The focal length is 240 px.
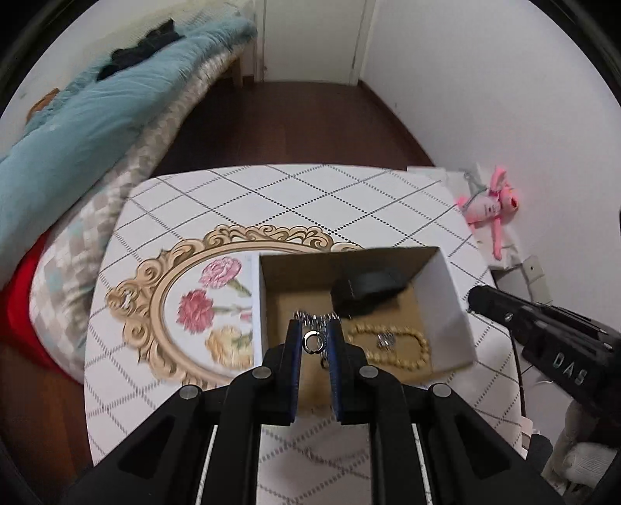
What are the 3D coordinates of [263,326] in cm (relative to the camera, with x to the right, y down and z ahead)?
(-3.9, 5.0, 18.4)

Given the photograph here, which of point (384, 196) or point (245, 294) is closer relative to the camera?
point (245, 294)

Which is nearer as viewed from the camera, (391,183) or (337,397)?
(337,397)

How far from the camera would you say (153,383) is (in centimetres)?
18.2

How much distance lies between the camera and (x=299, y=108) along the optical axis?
4.401ft

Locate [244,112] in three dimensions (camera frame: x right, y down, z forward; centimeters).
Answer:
(-44.0, -97.9, 127.2)

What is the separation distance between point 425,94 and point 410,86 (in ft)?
0.615

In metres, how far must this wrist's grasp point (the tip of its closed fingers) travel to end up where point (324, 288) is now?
0.121

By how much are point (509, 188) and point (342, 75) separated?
184.0cm

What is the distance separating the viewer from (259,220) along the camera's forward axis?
29.3 cm

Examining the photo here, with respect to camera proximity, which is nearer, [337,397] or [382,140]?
[337,397]

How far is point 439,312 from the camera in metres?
0.215

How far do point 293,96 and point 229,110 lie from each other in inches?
19.44

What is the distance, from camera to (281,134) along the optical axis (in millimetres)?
1148

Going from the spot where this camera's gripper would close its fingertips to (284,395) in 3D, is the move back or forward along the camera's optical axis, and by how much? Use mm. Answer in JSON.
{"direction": "back", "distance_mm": 63}

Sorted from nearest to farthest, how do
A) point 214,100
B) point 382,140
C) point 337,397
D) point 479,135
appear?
point 337,397 < point 479,135 < point 382,140 < point 214,100

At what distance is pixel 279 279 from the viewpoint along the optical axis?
0.740 ft

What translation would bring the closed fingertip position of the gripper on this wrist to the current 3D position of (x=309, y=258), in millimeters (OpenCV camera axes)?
(-2, -39, 71)

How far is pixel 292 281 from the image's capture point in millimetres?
232

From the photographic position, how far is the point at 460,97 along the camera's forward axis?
0.708 metres

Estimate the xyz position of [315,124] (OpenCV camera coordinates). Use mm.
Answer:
(20, -828, 1246)

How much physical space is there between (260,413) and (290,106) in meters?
1.701

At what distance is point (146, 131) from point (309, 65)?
6.075 feet

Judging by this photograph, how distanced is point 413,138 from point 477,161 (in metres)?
0.545

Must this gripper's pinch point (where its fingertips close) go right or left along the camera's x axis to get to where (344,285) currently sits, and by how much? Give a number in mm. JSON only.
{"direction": "right", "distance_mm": 30}

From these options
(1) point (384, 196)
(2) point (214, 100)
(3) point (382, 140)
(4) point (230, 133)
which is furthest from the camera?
(2) point (214, 100)

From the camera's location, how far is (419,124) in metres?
1.082
